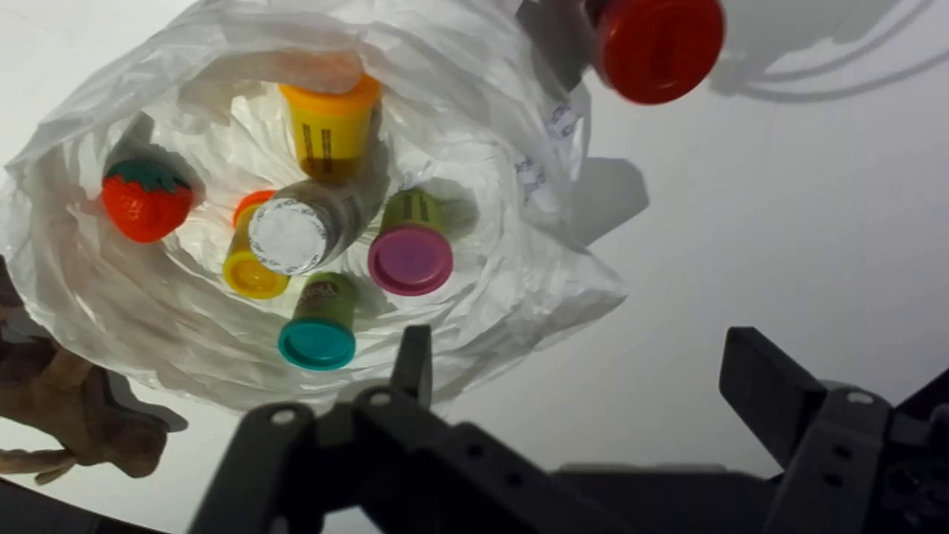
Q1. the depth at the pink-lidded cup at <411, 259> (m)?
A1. approximately 0.32 m

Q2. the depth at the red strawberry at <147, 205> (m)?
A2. approximately 0.30 m

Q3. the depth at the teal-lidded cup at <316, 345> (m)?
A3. approximately 0.37 m

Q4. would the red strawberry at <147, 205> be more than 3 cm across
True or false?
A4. true

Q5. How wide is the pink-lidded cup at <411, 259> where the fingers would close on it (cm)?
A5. approximately 4 cm

